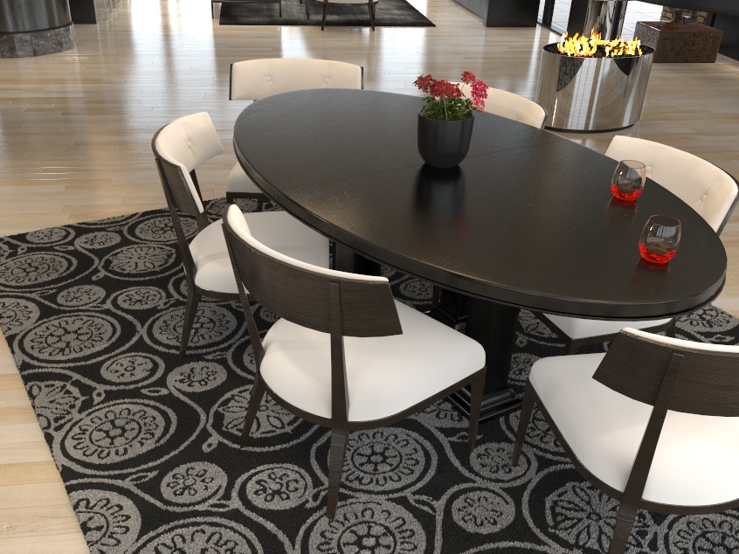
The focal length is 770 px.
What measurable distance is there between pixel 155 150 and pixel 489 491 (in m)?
1.52

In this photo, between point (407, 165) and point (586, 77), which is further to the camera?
point (586, 77)

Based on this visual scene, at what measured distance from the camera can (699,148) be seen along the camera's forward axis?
5485mm

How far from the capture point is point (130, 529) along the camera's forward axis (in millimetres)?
2095

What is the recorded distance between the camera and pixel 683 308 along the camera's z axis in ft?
6.14

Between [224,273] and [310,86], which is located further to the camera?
[310,86]

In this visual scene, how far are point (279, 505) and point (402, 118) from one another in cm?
161

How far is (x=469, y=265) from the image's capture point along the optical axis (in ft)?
6.43

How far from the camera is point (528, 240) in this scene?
2106mm

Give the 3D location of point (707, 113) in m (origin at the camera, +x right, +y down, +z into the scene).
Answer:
(2.68, -1.29, 6.31)

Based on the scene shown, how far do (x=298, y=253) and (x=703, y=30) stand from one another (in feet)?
21.9

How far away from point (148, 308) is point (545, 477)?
1739 millimetres

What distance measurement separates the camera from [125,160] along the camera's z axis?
481cm

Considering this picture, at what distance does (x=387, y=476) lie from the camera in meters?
2.33

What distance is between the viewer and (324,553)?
205 cm

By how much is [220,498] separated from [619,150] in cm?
186

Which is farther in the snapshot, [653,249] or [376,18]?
[376,18]

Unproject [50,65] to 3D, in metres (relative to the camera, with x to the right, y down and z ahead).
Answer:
(-2.83, -1.87, 6.91)

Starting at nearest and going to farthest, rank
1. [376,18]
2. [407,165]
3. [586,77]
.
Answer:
[407,165], [586,77], [376,18]

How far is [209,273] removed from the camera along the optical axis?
106 inches

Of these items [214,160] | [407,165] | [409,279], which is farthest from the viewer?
[214,160]

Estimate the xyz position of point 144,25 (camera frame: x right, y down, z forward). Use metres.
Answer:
(-2.48, -2.76, 8.67)

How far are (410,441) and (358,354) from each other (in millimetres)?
474
